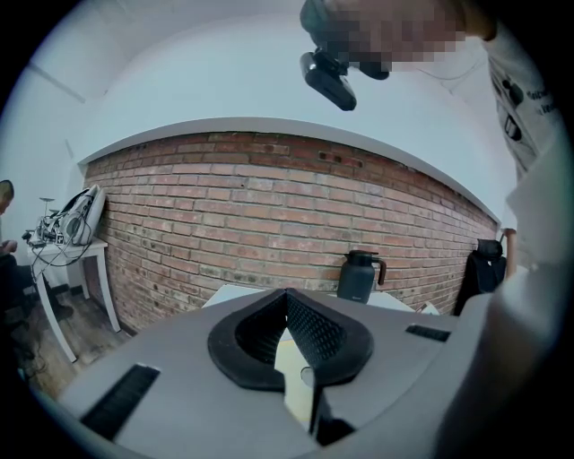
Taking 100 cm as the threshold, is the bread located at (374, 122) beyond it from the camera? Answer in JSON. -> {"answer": null}
